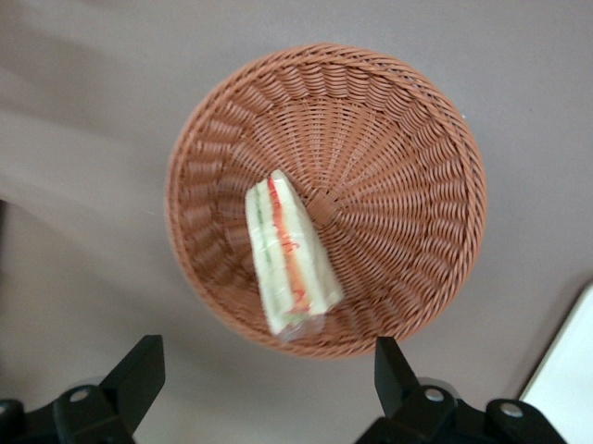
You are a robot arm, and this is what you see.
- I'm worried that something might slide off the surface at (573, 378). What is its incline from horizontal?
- about 0°
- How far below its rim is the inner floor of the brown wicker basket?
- about 5 centimetres
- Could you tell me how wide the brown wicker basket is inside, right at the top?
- about 28 centimetres
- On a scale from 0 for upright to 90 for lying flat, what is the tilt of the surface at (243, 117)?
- about 31°
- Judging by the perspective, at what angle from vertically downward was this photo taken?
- about 15°
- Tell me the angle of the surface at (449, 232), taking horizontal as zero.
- about 62°
